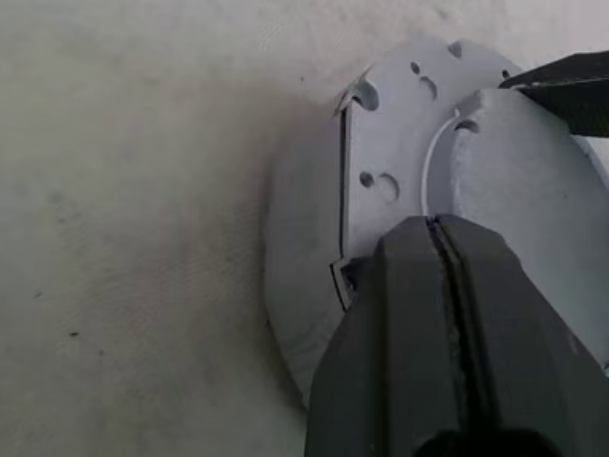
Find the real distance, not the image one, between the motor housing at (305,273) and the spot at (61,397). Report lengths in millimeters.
41 millimeters
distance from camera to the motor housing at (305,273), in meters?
0.104 meters
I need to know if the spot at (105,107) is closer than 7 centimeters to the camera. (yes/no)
No
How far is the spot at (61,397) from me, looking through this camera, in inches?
3.9 inches
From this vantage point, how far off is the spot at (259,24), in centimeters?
15.0 centimeters
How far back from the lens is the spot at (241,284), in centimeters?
11.9 centimeters
